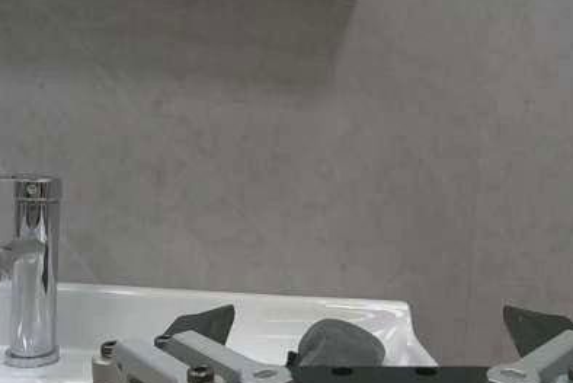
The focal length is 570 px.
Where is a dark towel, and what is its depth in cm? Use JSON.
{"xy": [338, 342], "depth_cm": 53.7}
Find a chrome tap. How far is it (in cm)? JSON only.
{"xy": [31, 271], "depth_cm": 56.3}
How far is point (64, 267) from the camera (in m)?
0.648
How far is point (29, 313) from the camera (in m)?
0.569
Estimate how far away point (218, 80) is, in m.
0.667
